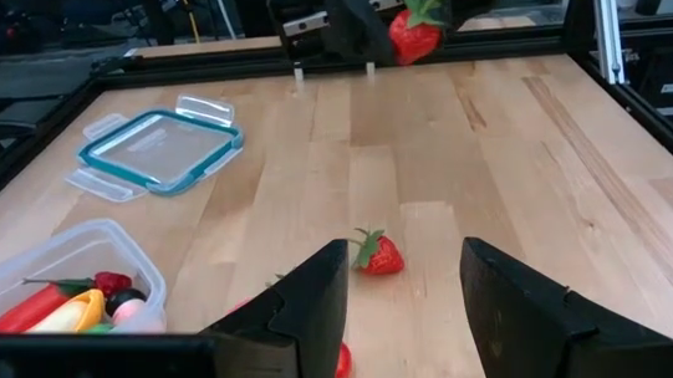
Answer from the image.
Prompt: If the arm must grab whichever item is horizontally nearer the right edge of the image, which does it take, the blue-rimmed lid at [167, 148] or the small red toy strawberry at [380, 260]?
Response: the small red toy strawberry

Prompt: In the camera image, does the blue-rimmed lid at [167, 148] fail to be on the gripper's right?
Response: yes

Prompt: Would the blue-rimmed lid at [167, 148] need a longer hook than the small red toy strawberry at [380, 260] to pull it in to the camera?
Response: yes

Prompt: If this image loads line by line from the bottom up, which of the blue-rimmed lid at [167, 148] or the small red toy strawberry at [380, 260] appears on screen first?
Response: the small red toy strawberry

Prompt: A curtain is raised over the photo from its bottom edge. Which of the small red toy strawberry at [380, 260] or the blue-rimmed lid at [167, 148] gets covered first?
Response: the small red toy strawberry

